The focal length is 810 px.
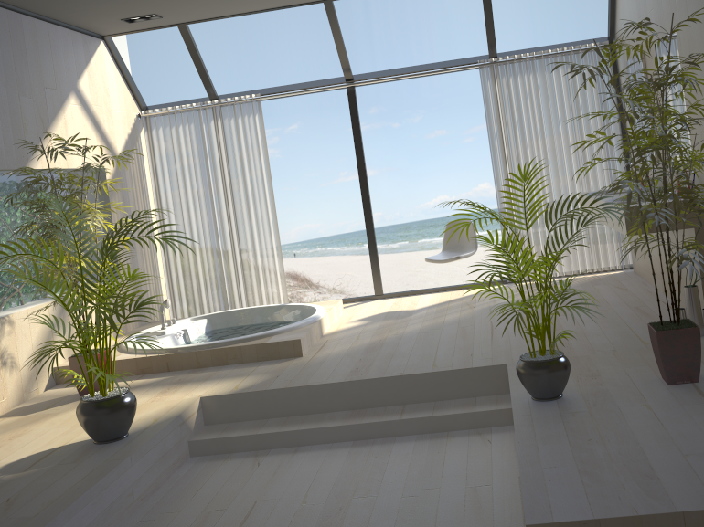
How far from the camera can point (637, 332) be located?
496 centimetres

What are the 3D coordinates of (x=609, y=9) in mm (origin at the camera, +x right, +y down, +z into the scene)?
(2286, -2251, 6908)

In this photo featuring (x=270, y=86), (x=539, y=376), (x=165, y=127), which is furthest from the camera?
(x=270, y=86)

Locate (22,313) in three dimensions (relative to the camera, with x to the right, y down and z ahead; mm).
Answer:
(-2237, 331, 5697)

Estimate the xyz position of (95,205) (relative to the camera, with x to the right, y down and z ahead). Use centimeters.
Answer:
(-173, -40, 556)

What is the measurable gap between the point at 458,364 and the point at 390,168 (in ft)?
43.6

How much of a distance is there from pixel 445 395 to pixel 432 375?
0.14m

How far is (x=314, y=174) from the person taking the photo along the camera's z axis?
699 inches

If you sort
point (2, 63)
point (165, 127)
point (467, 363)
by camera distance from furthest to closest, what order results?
1. point (165, 127)
2. point (2, 63)
3. point (467, 363)

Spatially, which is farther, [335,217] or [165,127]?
[335,217]

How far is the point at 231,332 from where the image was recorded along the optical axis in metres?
7.06

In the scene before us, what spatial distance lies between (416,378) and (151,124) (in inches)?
171

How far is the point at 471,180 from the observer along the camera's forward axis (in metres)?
17.6

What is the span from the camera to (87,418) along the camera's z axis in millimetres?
4247

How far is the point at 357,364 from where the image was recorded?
5.22 meters

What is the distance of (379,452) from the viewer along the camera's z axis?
4341 millimetres

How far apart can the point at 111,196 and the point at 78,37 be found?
4.52 feet

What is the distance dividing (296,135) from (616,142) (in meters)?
11.2

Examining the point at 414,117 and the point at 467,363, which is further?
the point at 414,117

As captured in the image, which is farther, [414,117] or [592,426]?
[414,117]

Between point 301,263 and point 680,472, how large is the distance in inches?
599

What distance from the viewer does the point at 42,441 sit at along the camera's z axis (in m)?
4.55

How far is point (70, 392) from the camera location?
18.7ft
